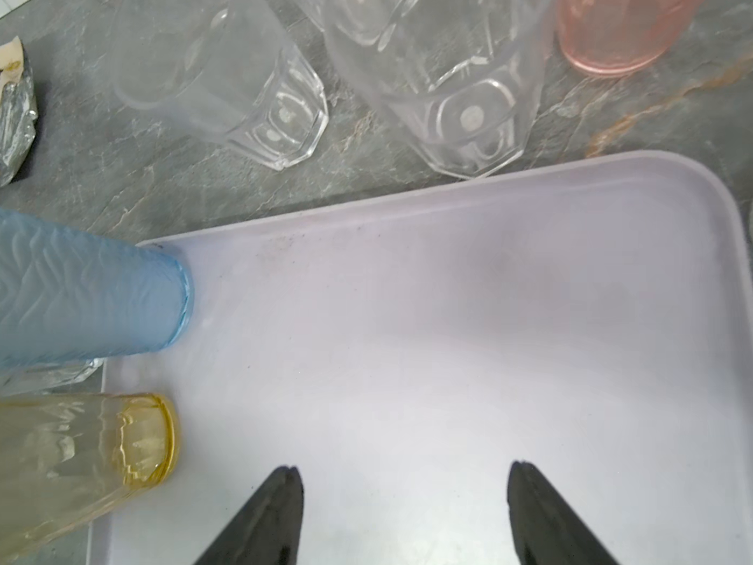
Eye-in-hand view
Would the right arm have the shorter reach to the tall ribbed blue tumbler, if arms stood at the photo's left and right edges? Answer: No.
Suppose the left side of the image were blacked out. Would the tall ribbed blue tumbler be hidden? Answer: Yes.
